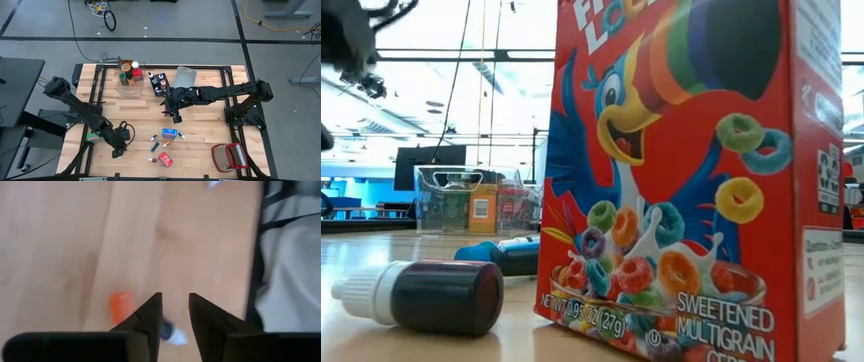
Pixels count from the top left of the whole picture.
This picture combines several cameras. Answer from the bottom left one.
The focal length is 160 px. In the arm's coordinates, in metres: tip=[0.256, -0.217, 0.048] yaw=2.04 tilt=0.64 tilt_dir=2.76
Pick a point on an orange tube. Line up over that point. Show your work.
Orange tube: at (120, 306)
Spot straight below the gripper: (143, 295)
Error right in the image ≈ -0.023 m
Error up in the image ≈ -0.008 m
Image right, in the arm's axes = (cos(yaw), sin(yaw)) = (cos(2.04), sin(2.04)) = (-0.452, 0.892)
Image up, in the arm's axes = (-sin(yaw), cos(yaw)) = (-0.892, -0.452)
Move = error right · image right + error up · image up = -0.023 · (-0.452, 0.892) + (-0.008) · (-0.892, -0.452) = (0.018, -0.017) m
Goal = tip + move = (0.256, -0.217) + (0.018, -0.017) = (0.274, -0.234) m
Distance to move = √(0.018² + (-0.017)²) = 0.025 m
Lined up before moving (within 0.02 m)? 0.025 ≥ 0.02, so no
